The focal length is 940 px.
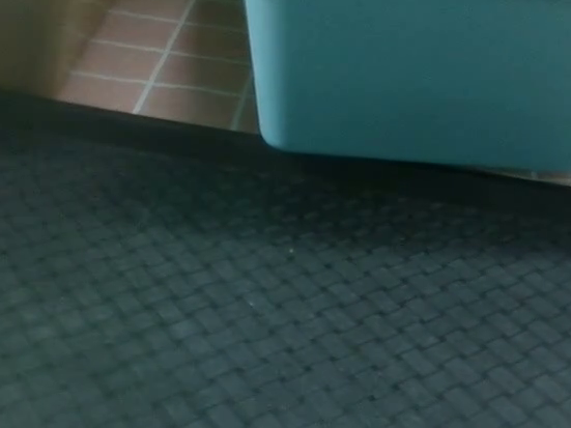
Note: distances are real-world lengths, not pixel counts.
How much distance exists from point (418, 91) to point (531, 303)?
9.7 cm

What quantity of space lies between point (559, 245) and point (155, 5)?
298 millimetres

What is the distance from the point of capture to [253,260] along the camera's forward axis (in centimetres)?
36.5

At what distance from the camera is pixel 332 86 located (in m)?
0.380

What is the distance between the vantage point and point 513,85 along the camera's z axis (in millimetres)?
382

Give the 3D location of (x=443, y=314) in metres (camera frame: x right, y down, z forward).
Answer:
(0.059, 0.038, 0.349)

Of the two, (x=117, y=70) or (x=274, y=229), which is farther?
(x=117, y=70)

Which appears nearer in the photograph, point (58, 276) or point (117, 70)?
point (58, 276)

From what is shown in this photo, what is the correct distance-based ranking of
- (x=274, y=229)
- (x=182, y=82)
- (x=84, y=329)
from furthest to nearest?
1. (x=182, y=82)
2. (x=274, y=229)
3. (x=84, y=329)

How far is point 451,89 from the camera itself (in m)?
0.384

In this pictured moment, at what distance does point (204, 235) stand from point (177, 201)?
26mm

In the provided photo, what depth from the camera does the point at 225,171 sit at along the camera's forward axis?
16.45 inches

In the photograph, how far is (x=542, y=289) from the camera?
36.7 cm

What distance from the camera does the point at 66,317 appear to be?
0.326m

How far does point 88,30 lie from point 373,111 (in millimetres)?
181

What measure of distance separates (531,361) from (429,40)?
5.01 inches

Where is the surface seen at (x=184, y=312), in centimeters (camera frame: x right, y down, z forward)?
(-3.6, 3.5, 33.5)

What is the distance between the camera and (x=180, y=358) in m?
0.315

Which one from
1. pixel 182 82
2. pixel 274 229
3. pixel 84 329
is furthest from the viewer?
pixel 182 82

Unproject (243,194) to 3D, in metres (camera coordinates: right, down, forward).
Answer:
(-0.018, -0.008, 0.403)

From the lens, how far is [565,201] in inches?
16.08

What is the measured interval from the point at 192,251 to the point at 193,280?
0.061 ft

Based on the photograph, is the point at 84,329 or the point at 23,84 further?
the point at 23,84
